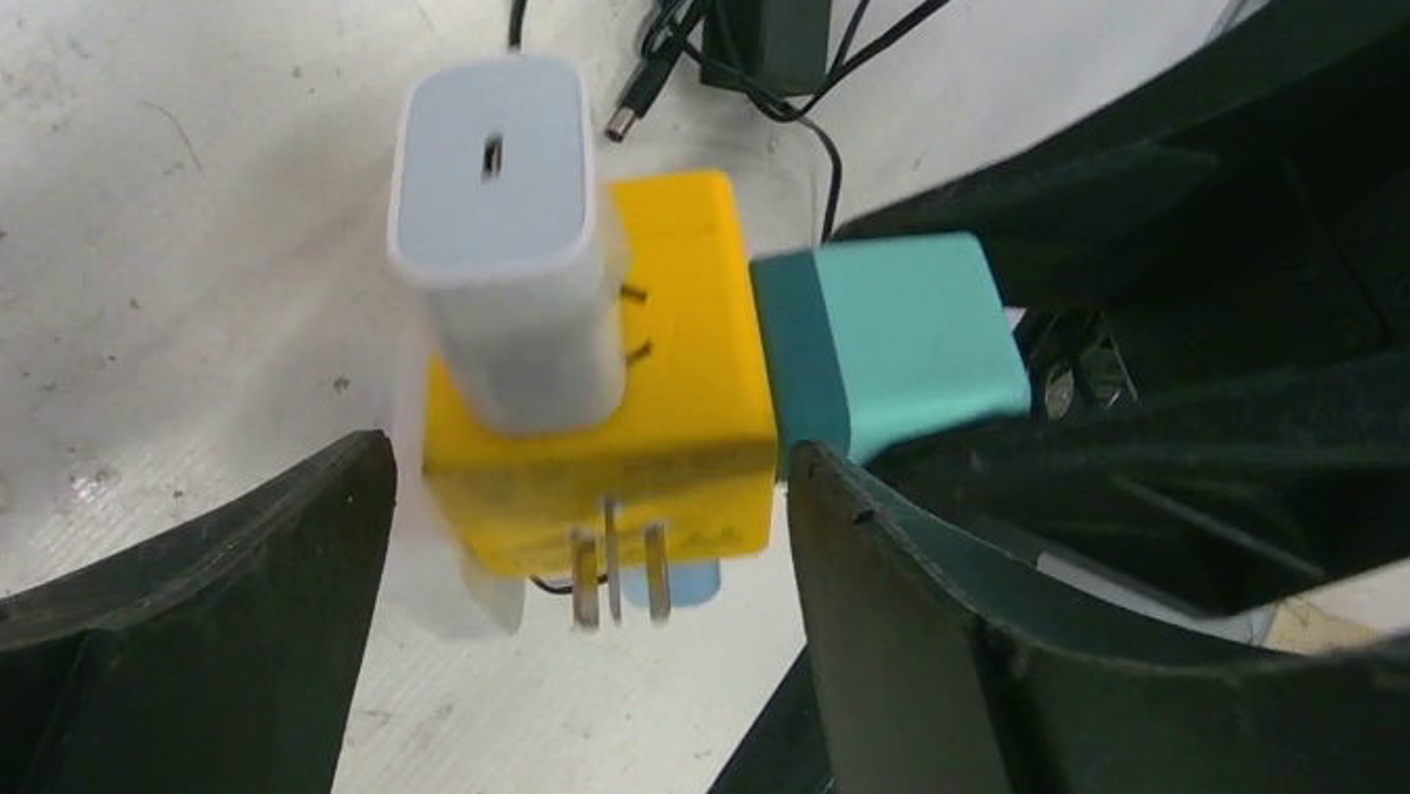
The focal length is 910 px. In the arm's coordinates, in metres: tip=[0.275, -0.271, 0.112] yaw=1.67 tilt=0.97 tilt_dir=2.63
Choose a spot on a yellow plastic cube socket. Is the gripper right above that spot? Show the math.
Yellow plastic cube socket: at (677, 459)
Where the gripper would land: (588, 453)
Error right in the image ≈ 0.011 m
Error up in the image ≈ -0.001 m
Image right, in the arm's axes = (cos(yaw), sin(yaw)) = (cos(1.67), sin(1.67)) = (-0.099, 0.995)
Image up, in the arm's axes = (-sin(yaw), cos(yaw)) = (-0.995, -0.099)
Move = error right × image right + error up × image up = 0.011 × (-0.099, 0.995) + (-0.001) × (-0.995, -0.099) = (0.000, 0.011) m
Target = tip + move = (0.275, -0.271) + (0.000, 0.011) = (0.275, -0.260) m
Length of the move = √(0.000² + 0.011²) = 0.011 m
Lined up (within 0.02 m)? 0.011 < 0.02, so yes
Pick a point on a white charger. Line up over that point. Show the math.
White charger: at (510, 254)
Where the gripper would land: (588, 453)
Error right in the image ≈ -0.028 m
Error up in the image ≈ 0.034 m
Image right, in the arm's axes = (cos(yaw), sin(yaw)) = (cos(1.67), sin(1.67)) = (-0.099, 0.995)
Image up, in the arm's axes = (-sin(yaw), cos(yaw)) = (-0.995, -0.099)
Move = error right × image right + error up × image up = -0.028 × (-0.099, 0.995) + 0.034 × (-0.995, -0.099) = (-0.031, -0.031) m
Target = tip + move = (0.275, -0.271) + (-0.031, -0.031) = (0.244, -0.302) m
Length of the move = √((-0.031)² + (-0.031)²) = 0.044 m
Lined up before moving (within 0.02 m)? 0.044 ≥ 0.02, so no
